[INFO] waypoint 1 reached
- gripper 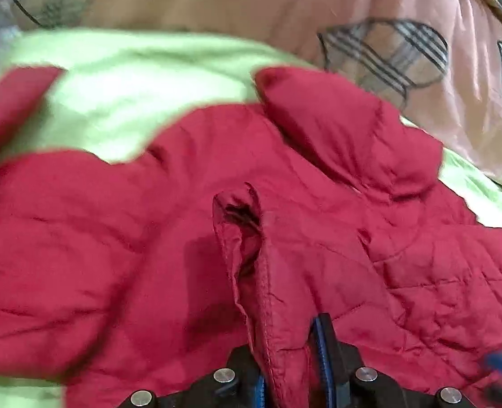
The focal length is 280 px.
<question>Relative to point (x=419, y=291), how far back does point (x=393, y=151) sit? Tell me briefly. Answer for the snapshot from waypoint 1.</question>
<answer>Roughly 3.9 centimetres farther from the camera.</answer>
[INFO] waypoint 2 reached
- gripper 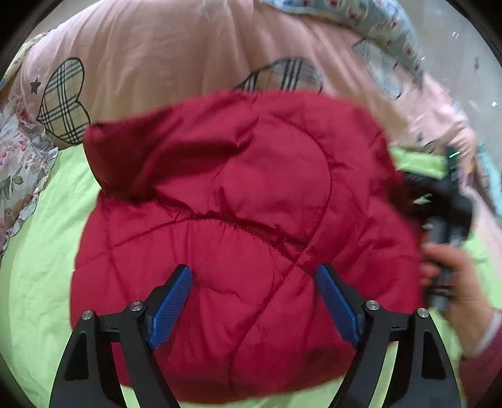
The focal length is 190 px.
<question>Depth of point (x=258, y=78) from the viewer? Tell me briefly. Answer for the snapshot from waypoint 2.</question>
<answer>I'd estimate 23.0 centimetres.</answer>
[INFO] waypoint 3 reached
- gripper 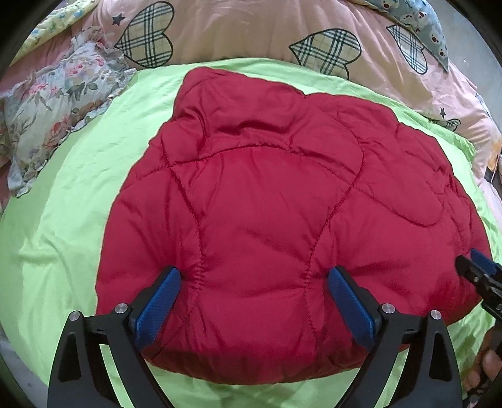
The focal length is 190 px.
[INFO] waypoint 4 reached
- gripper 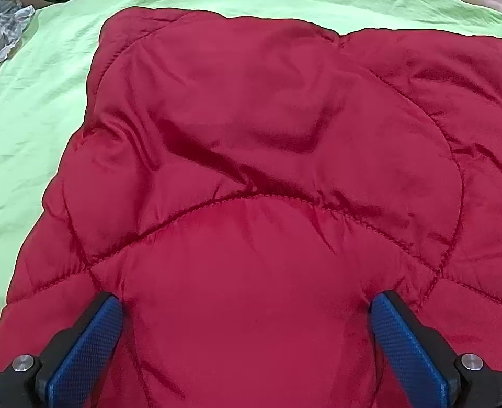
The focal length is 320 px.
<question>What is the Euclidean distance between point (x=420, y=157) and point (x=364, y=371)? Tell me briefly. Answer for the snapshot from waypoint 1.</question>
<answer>About 21.7 centimetres.</answer>
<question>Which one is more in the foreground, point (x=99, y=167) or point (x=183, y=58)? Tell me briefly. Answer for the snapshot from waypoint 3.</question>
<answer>Closer: point (x=99, y=167)</answer>
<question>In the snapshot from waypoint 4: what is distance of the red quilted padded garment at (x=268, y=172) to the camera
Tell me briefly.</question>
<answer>Estimated at 13.0 centimetres.</answer>
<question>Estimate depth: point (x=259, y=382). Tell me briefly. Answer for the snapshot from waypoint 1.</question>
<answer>The depth is 7.0 centimetres.</answer>
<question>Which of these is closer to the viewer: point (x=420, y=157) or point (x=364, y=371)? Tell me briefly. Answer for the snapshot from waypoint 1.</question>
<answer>Point (x=364, y=371), by the look of it.</answer>
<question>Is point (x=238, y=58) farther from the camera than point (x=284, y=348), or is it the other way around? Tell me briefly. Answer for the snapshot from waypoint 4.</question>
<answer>It's point (x=238, y=58).</answer>
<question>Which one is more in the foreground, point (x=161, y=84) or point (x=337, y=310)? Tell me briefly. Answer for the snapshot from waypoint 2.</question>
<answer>Point (x=337, y=310) is closer to the camera.</answer>
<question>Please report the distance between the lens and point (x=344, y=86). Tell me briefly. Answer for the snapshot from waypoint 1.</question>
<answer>Point (x=344, y=86) sits about 20.8 centimetres away.</answer>
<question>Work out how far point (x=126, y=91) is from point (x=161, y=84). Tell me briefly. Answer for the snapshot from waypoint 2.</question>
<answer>It's about 8.1 centimetres.</answer>
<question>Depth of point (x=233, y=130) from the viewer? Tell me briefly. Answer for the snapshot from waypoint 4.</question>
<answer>Depth: 13.2 centimetres.</answer>
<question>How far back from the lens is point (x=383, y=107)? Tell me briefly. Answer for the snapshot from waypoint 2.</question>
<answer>That's 22.3 centimetres.</answer>
